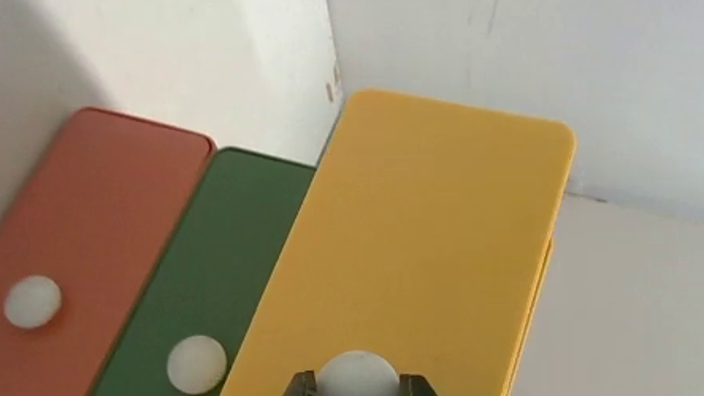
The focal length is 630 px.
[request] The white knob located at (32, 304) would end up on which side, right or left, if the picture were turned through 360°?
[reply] left
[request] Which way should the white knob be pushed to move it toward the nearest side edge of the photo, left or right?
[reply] left
